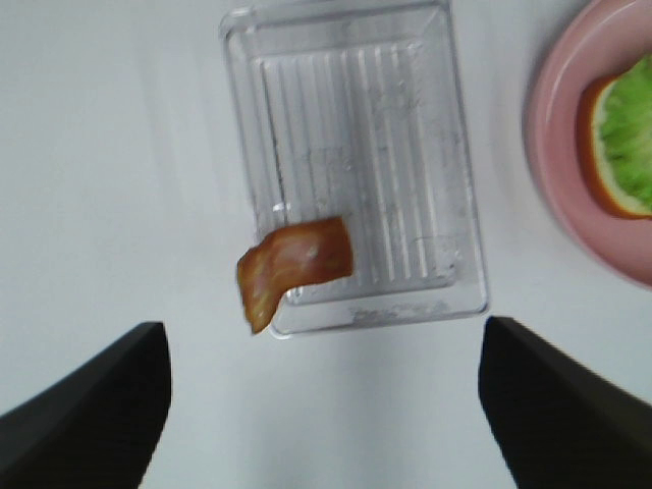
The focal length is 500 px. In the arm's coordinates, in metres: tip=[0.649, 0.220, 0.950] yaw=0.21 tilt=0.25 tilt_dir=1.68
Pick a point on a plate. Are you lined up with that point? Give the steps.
Plate: at (607, 38)
Where the gripper would land: (310, 231)
Offset right in the image ≈ 0.192 m
Offset up in the image ≈ 0.130 m
Image right, in the arm's axes = (cos(yaw), sin(yaw)) = (cos(0.21), sin(0.21)) = (0.978, 0.208)
Image up, in the arm's axes = (-sin(yaw), cos(yaw)) = (-0.208, 0.978)
Move = offset right × image right + offset up × image up = 0.192 × (0.978, 0.208) + 0.130 × (-0.208, 0.978) = (0.161, 0.167) m
Target = tip + move = (0.649, 0.220) + (0.161, 0.167) = (0.810, 0.387) m
Distance to move = √(0.161² + 0.167²) = 0.232 m
Lined up (within 0.02 m)? 0.232 ≥ 0.02, so no
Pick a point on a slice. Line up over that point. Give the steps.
Slice: at (614, 111)
Where the gripper would land: (310, 231)
Offset right in the image ≈ 0.189 m
Offset up in the image ≈ 0.080 m
Image right, in the arm's axes = (cos(yaw), sin(yaw)) = (cos(0.21), sin(0.21)) = (0.978, 0.208)
Image up, in the arm's axes = (-sin(yaw), cos(yaw)) = (-0.208, 0.978)
Move = offset right × image right + offset up × image up = 0.189 × (0.978, 0.208) + 0.080 × (-0.208, 0.978) = (0.168, 0.118) m
Target = tip + move = (0.649, 0.220) + (0.168, 0.118) = (0.817, 0.338) m
Distance to move = √(0.168² + 0.118²) = 0.205 m
Lined up before the move (within 0.02 m)? 0.205 ≥ 0.02, so no
